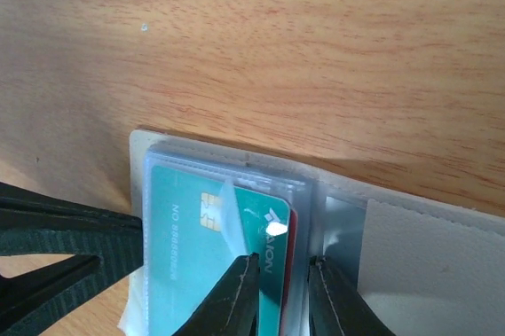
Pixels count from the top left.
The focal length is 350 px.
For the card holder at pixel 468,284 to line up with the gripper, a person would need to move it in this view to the left.
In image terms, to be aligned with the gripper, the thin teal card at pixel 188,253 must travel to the right.
